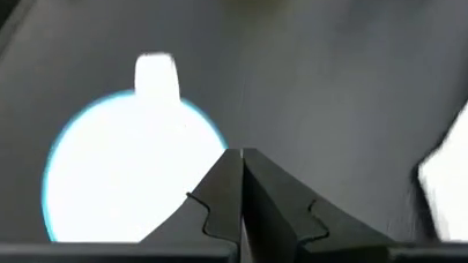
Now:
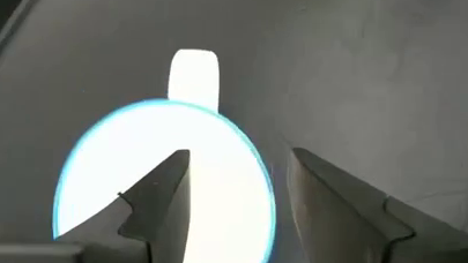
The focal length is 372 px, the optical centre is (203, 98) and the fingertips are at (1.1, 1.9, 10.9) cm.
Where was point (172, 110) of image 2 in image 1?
[139, 103]
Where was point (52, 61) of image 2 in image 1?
[24, 97]
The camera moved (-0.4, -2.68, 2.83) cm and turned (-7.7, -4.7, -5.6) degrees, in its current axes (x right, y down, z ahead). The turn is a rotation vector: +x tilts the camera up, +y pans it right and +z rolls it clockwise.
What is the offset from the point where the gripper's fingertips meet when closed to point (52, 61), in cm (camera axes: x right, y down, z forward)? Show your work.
Same point in image 1: (24, 97)
Lens distortion: small
Without the rotation = (24, 97) rotated by (7.7, 4.7, 5.6) degrees = (62, 32)
Parallax in y = 32 - 61 = -29 px
Pixels from centre = 32 - 98 = -66 px
Depth = (focal length * move down - pixels from centre * move ahead) / parallax = (372 * (-2.68) - (-66) * 2.83) / (-29) = (-996.96 - (-186.78)) / (-29) = -810.18 / (-29) = 27.9 cm
Right of the camera = (x - centre x) * depth / focal length = (52 - 203) * 27.9 / 372 = -11.3 cm
Down from the camera = (y - centre y) * depth / focal length = (61 - 98) * 27.9 / 372 = -2.8 cm
From the fingertips = (right, down, depth) - fingertips = (-11.3, -2.8, 27.9) - (1.1, 1.9, 10.9) = (-12.4, -4.7, 17.0) cm
Between the fingers? no
